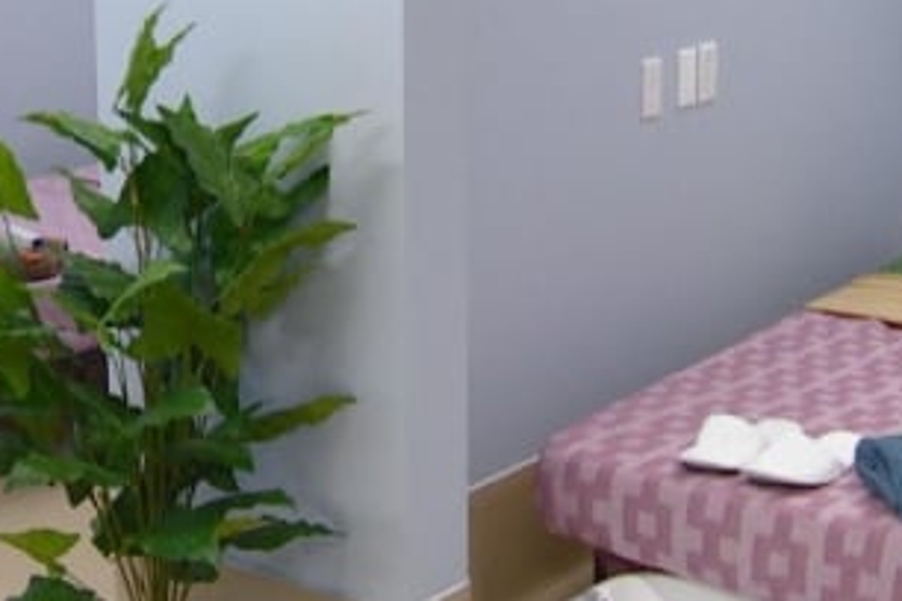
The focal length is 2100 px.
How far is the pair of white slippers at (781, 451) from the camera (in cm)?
338.5
